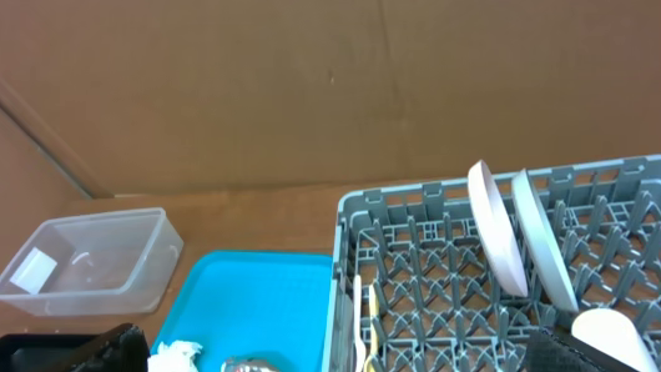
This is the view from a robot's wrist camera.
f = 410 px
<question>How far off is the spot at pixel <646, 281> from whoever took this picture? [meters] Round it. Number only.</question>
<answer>0.53</answer>
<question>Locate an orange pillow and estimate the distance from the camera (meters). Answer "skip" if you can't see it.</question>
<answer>skip</answer>
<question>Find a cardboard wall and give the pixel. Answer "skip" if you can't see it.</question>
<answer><313, 76></answer>
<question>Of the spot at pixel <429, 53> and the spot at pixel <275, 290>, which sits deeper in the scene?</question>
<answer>spot at pixel <275, 290></answer>
